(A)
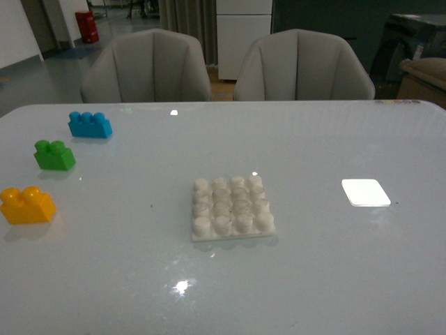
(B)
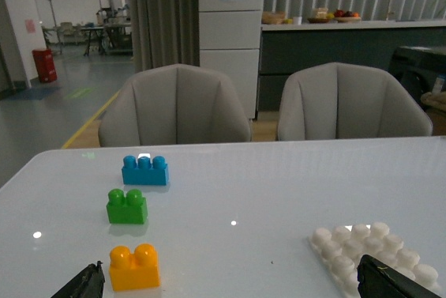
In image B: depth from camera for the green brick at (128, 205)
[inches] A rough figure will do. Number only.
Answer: 21
